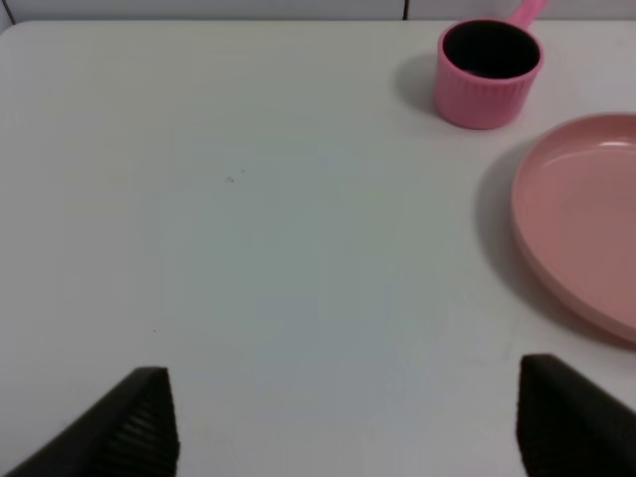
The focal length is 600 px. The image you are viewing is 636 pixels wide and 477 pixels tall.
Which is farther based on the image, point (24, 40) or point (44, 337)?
point (24, 40)

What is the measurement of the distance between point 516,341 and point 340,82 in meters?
0.30

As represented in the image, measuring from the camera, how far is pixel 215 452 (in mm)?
347

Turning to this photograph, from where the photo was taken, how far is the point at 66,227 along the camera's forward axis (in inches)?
17.71

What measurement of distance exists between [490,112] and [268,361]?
0.979 feet

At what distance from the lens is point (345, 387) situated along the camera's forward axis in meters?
0.38

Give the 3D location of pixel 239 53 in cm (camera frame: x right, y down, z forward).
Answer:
(-8.4, -18.9, 60.7)

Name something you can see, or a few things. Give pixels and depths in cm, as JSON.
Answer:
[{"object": "pink plate", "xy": [576, 233], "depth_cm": 46.5}]

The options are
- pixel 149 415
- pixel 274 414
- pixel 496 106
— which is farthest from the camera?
pixel 496 106

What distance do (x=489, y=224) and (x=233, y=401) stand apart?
24.0 cm

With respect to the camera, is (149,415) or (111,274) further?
(111,274)

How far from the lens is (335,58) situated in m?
0.61

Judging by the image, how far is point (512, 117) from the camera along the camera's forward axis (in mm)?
547

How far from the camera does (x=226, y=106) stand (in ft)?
1.81

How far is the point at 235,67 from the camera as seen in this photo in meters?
0.59

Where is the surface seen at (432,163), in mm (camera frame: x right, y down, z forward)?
(93, -67, 516)

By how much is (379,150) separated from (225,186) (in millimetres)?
138

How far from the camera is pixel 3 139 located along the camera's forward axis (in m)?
0.51
